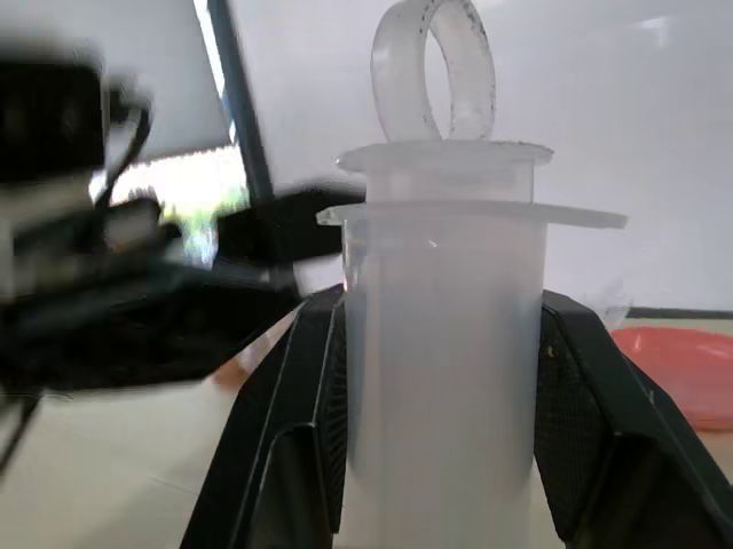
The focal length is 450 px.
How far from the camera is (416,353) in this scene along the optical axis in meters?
0.075

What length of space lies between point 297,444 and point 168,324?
63 millimetres

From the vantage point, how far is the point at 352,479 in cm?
8.4

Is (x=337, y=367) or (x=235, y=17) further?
(x=235, y=17)

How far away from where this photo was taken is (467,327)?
74 millimetres

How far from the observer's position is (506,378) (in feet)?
0.248

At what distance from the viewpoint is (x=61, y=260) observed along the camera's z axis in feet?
0.412

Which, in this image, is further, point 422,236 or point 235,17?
point 235,17

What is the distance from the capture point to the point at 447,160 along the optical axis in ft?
0.245

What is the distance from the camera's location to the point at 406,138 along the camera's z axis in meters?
0.082

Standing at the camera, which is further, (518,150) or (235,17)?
(235,17)

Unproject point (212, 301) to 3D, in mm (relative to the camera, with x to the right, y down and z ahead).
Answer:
(-35, 6, 106)

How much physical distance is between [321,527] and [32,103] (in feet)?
0.432

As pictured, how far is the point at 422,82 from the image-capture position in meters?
0.080

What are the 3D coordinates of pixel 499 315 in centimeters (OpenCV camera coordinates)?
(2.3, 0.7, 7.4)

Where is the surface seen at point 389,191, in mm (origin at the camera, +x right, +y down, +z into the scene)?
(5, -14, 78)

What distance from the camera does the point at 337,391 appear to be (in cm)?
7.4

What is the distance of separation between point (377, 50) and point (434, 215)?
3.1 centimetres

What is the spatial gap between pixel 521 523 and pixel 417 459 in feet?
0.082

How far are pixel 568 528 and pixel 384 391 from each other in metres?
0.034
